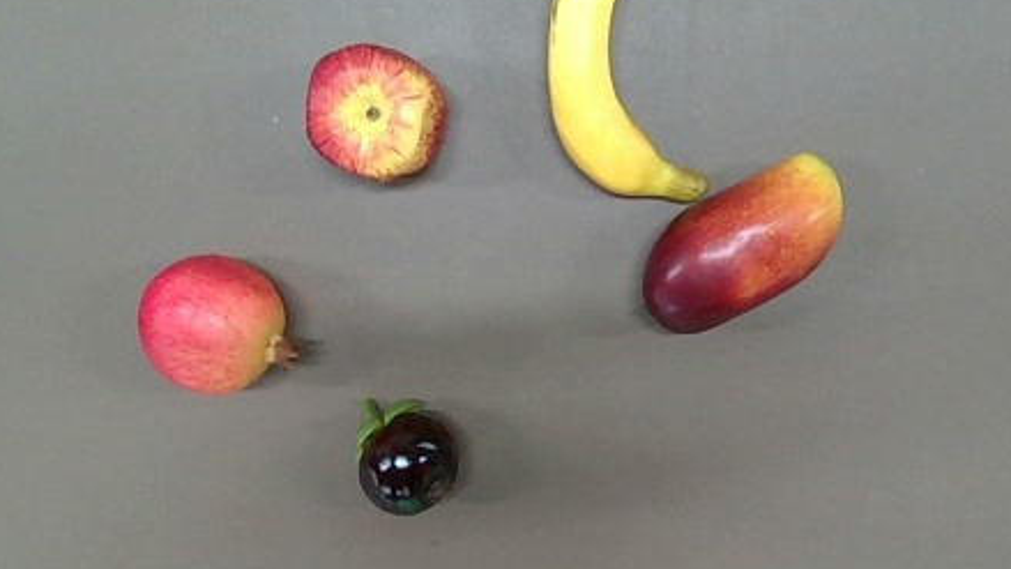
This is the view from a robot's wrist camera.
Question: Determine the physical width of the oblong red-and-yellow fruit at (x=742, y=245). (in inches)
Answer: 2.5 inches

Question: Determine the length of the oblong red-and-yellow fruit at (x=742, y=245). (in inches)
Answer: 4.5 inches

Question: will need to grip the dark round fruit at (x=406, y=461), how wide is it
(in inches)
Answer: 2.4 inches

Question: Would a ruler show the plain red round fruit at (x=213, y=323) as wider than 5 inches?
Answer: Nope

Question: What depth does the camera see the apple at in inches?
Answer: 17.4 inches

